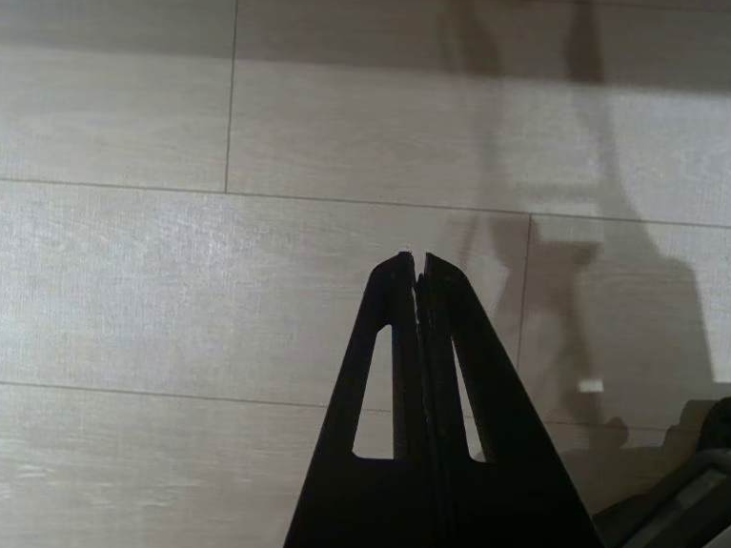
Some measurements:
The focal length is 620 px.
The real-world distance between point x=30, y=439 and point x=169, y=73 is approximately 38 cm.
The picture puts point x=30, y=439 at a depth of 59 cm.
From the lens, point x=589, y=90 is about 58 cm away.
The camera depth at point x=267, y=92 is 58 cm.
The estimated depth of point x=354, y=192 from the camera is 58 cm.
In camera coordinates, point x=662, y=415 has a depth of 58 cm.
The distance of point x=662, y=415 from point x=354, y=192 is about 36 cm.
